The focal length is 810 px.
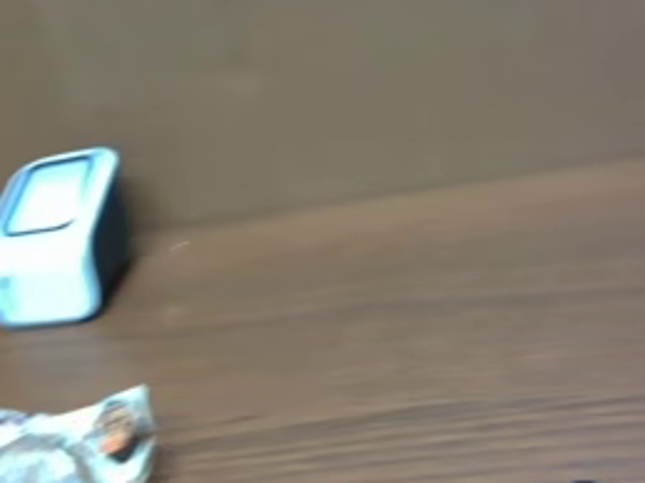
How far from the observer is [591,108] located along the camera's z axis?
59.2cm

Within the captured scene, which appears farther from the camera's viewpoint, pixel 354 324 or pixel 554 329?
pixel 354 324

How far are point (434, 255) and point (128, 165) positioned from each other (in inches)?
10.70

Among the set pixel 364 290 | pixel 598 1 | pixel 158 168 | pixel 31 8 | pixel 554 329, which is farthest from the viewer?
pixel 158 168

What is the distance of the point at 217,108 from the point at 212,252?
113 millimetres

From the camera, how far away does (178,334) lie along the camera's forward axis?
52.0 cm

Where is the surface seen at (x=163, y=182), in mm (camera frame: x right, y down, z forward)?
(-134, -49, 668)

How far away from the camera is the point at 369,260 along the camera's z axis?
22.01 inches

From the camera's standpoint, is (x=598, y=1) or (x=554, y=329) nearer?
(x=554, y=329)

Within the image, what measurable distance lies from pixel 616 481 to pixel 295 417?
0.485 feet

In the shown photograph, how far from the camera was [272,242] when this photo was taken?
61.3 centimetres

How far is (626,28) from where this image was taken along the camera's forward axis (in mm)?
565

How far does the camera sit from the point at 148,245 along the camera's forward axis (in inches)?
25.93

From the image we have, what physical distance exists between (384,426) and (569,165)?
0.290 metres

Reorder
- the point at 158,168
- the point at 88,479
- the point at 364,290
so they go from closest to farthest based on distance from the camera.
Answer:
the point at 88,479 < the point at 364,290 < the point at 158,168

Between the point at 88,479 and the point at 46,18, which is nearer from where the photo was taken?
the point at 88,479

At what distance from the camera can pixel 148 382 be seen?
47.8cm

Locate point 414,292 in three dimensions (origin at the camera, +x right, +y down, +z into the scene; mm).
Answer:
(53, 31, 511)

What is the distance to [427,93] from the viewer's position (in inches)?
23.65

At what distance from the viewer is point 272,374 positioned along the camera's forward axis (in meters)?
0.460

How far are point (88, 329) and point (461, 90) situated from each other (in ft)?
1.027

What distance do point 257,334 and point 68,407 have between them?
0.123 m

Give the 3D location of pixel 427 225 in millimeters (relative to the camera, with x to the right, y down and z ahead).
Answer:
(69, -12, 587)
